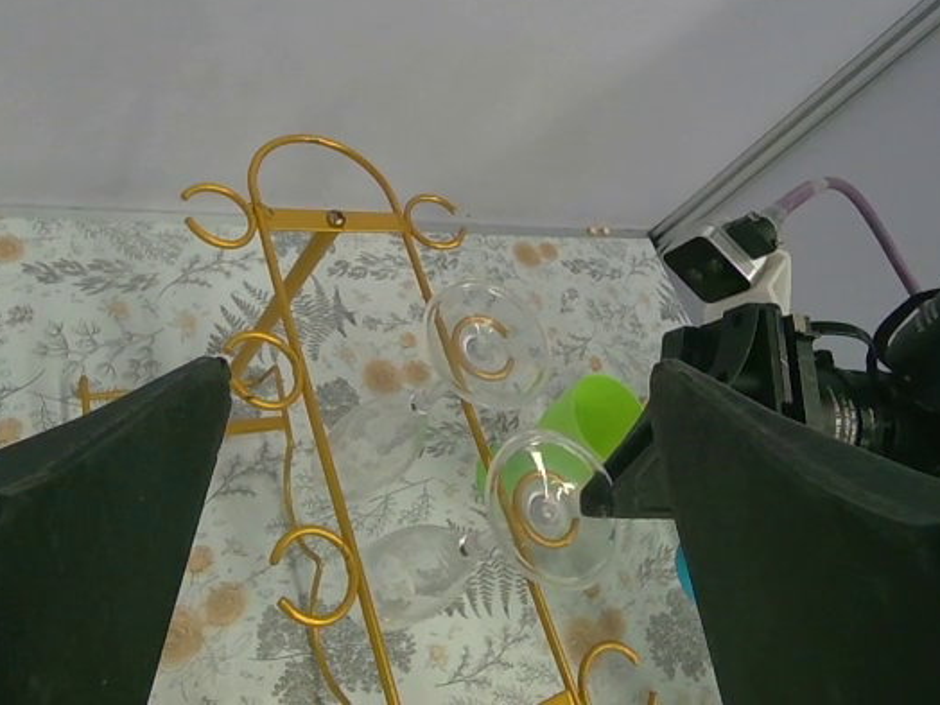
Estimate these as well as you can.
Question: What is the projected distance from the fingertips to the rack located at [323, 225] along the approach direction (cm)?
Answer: 15.4 cm

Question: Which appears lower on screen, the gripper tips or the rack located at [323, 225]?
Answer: the gripper tips

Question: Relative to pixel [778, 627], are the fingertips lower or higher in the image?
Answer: higher

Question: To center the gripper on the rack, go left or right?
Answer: left

